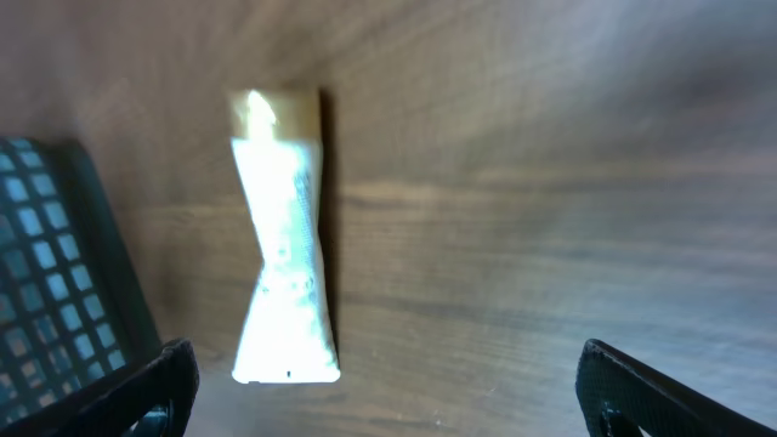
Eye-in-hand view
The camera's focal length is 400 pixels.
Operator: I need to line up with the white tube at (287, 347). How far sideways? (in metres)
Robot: 0.066 metres to the left
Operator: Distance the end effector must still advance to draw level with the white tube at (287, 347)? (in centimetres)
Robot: 13.1 centimetres
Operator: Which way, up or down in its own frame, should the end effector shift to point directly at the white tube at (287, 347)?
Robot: down
